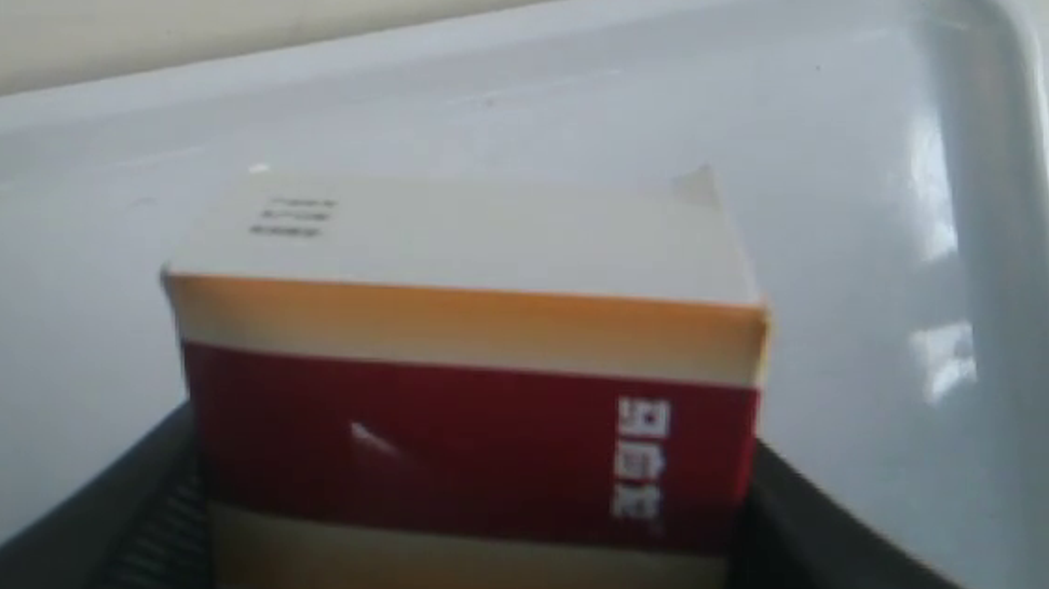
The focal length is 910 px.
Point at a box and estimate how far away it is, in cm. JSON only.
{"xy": [477, 397], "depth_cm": 8.4}
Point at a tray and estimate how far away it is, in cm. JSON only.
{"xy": [858, 90], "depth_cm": 20.8}
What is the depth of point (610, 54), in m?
0.198
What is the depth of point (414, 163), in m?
0.193
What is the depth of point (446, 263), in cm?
8.5
